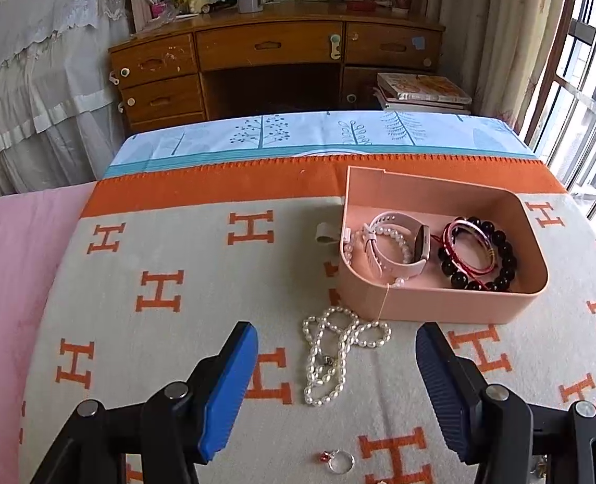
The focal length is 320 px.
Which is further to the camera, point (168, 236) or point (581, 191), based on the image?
point (581, 191)

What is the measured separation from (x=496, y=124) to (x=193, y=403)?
595mm

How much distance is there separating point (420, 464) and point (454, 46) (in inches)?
45.22

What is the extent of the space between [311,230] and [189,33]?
95.6cm

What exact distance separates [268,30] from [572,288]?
1.04 metres

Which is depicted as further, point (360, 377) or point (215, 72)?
point (215, 72)

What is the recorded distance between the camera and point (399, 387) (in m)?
0.20

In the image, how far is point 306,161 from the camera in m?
0.38

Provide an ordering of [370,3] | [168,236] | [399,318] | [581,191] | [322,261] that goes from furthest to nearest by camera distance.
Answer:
[581,191] → [370,3] → [168,236] → [322,261] → [399,318]

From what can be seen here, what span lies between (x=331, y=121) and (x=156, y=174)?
260mm

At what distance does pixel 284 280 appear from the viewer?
0.27m

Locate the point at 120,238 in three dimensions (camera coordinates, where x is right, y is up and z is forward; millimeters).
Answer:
(-198, 4, 317)

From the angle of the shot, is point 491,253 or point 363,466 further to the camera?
point 491,253

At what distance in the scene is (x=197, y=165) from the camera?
39.5 cm

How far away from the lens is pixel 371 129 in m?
0.43

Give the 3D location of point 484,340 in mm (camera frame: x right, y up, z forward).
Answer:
(149, -80, 218)

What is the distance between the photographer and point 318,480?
0.17m

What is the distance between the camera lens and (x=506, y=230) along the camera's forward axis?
0.27 meters

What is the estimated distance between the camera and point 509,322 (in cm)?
22.3

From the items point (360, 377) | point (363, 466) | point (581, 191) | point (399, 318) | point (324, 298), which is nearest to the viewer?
point (363, 466)

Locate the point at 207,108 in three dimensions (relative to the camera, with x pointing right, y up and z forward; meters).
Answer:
(-0.346, 0.497, 1.092)

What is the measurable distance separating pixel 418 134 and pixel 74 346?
497 mm

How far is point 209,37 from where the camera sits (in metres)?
0.88
